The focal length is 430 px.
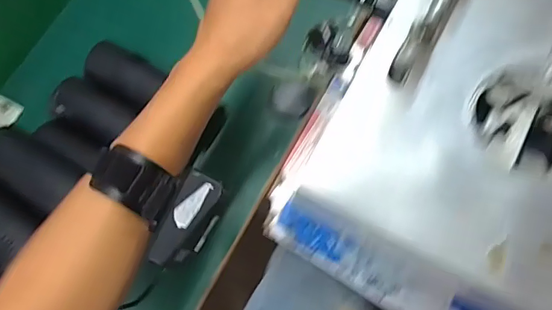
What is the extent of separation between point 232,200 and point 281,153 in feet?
0.27

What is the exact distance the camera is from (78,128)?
1.628 feet

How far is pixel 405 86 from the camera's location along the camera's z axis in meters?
0.40

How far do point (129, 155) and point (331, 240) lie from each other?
0.953 feet

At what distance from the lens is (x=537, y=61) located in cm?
39.5

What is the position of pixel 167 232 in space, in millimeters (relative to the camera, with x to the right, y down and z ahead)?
(-72, 52, 292)

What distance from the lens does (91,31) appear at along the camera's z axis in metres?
0.58

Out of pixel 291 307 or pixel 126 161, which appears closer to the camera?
pixel 126 161

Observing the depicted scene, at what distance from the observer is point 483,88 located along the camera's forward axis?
1.292 feet

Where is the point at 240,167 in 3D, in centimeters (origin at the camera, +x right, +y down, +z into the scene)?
(-4.2, 1.5, 51.4)

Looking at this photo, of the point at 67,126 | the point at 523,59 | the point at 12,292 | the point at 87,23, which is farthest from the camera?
the point at 87,23

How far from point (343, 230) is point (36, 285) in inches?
13.19

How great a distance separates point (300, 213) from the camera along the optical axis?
52.0 centimetres

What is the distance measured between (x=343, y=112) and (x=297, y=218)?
0.449 ft

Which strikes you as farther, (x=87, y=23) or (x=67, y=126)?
(x=87, y=23)

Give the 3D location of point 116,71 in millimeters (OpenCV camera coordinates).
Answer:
(-189, -99, 511)

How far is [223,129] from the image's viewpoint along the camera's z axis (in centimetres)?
52.8

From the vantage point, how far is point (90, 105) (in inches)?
19.68

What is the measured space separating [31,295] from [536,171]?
1.334 feet

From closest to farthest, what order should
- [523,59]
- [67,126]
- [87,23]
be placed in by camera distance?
[523,59], [67,126], [87,23]

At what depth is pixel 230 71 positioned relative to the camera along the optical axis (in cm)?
31.4

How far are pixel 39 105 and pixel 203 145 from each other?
22.2cm

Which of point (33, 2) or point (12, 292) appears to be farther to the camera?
point (33, 2)
